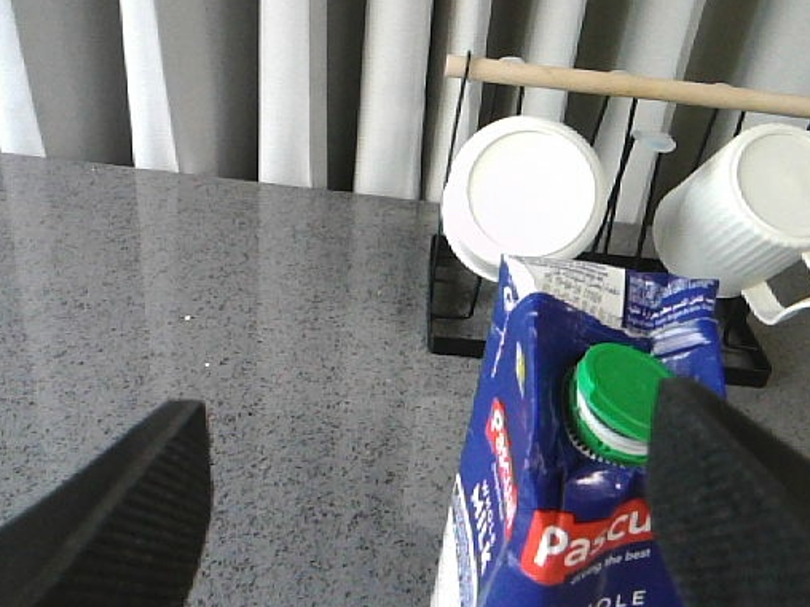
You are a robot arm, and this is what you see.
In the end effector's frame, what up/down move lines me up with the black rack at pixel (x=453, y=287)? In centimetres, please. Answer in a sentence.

The up/down offset of the black rack at pixel (x=453, y=287) from the tool axis, in gripper coordinates, is 15.4 cm down.

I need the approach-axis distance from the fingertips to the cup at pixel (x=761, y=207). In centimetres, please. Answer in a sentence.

The forward offset of the cup at pixel (x=761, y=207) from the gripper's fingertips along the approach axis is 30.3 cm.

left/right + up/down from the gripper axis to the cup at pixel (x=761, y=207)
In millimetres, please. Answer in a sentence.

To center the cup at pixel (x=761, y=207) on the tool axis, the gripper moves 172 mm to the right and 58 mm down.

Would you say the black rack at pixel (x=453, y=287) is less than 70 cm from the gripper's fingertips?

yes

